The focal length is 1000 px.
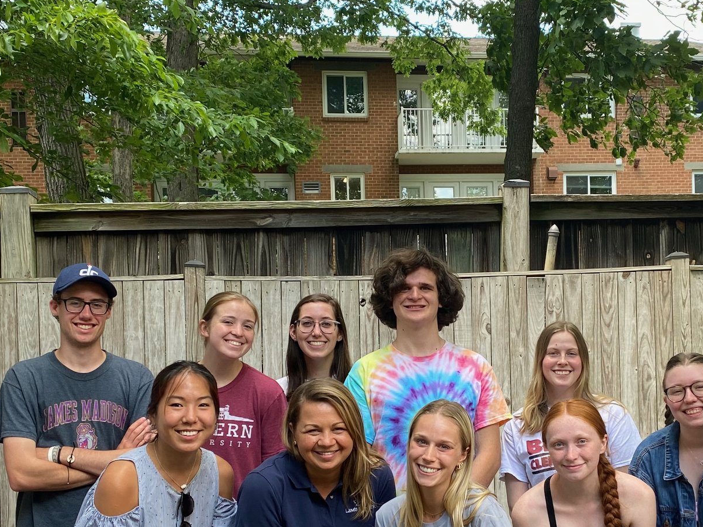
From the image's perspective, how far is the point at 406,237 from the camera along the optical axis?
5638 millimetres

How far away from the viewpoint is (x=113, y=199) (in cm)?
1266

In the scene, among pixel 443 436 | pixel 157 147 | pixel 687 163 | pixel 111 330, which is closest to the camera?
pixel 443 436

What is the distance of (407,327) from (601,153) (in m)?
21.3

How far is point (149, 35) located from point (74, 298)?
347 inches

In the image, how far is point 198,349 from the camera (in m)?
5.32

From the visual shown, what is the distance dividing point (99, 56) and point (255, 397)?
16.3ft

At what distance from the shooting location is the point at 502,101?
1989cm

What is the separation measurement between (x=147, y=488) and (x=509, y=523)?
3.78ft

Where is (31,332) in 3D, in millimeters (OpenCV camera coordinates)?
(-1647, 362, 5305)

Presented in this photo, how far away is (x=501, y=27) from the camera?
13.7m

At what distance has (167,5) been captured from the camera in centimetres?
928

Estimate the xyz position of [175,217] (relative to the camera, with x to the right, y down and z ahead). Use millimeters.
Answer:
(-955, -243, 5610)

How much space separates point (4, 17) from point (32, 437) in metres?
5.17

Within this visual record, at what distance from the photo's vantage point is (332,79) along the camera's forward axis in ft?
78.9

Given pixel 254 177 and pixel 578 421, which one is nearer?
pixel 578 421

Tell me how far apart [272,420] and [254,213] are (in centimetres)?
196

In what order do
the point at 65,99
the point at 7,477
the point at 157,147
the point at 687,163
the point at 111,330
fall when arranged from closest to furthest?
the point at 7,477
the point at 111,330
the point at 65,99
the point at 157,147
the point at 687,163

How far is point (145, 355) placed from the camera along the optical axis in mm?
5329

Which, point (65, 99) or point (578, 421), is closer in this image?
point (578, 421)

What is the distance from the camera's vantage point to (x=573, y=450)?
3.15 metres

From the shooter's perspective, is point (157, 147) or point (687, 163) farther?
point (687, 163)

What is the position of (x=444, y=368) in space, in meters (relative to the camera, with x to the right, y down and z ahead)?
(0.35, 0.39, 3.74)
